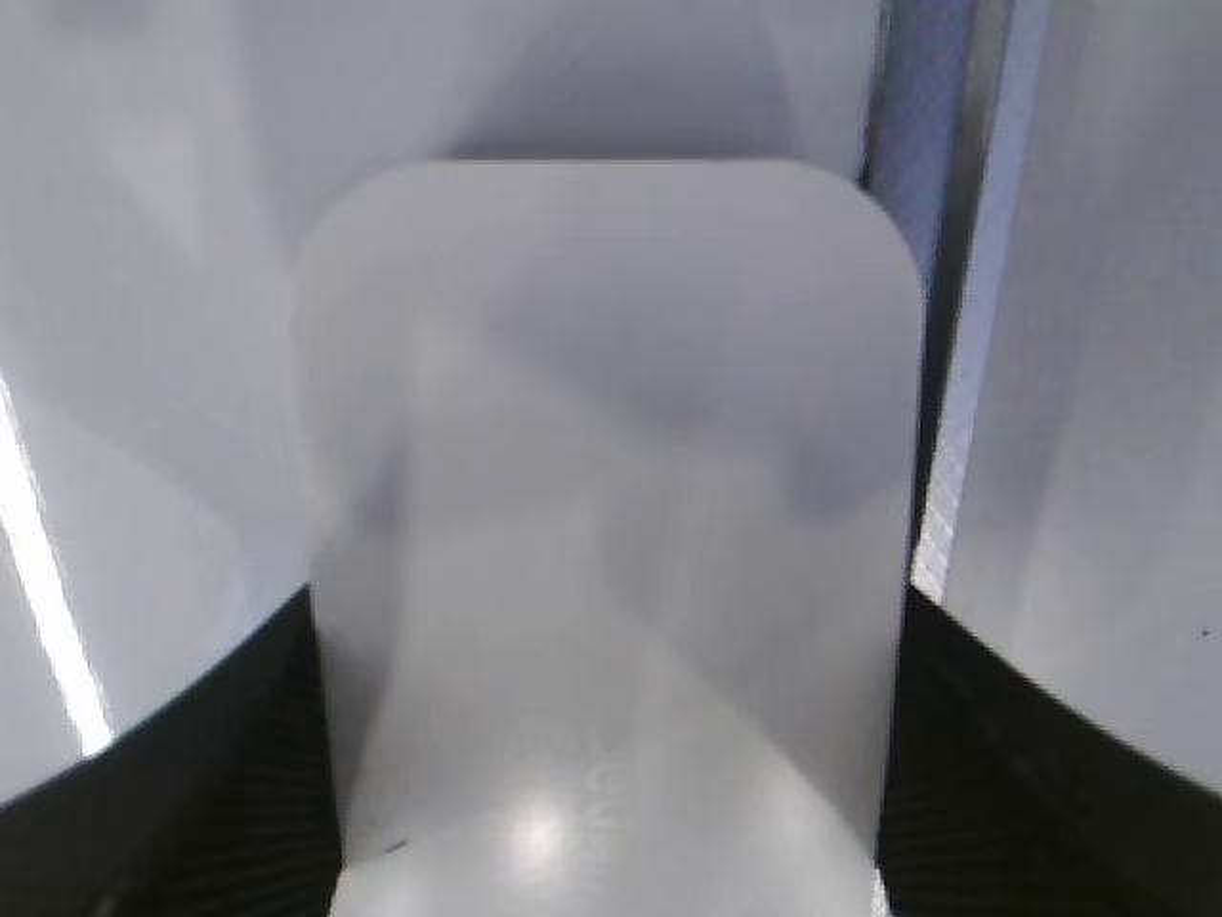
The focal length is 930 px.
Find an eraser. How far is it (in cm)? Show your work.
Position in the image: (611, 554)
Opposite edges: (314, 538), (905, 538)
Span in the image = 905 - 314 = 591 px
Actual span ≈ 6.1 cm
Distance from the camera = focal length · actual span / span in the image = 930 · 6.1 / 591 = 9.6 cm
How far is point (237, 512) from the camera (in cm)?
13.7
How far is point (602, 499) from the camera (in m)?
0.096
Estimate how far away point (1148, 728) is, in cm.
17.1
